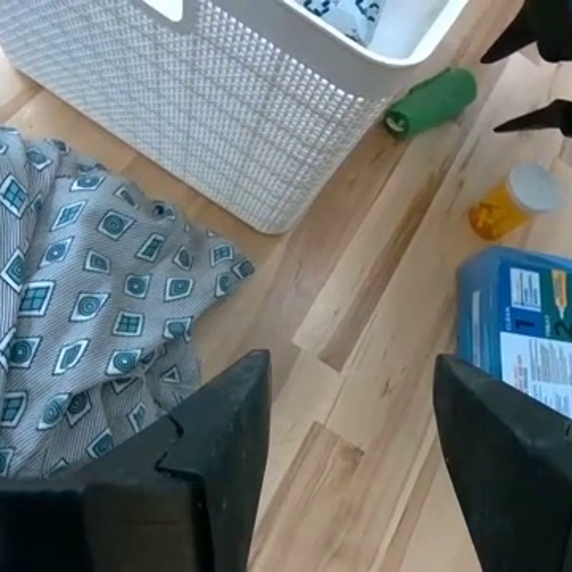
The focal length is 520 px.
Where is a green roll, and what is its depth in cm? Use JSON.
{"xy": [434, 102], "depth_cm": 46.9}
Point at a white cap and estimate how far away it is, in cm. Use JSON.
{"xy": [534, 188], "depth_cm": 41.2}
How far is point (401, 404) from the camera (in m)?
0.393
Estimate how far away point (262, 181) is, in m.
0.332
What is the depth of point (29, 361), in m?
0.261
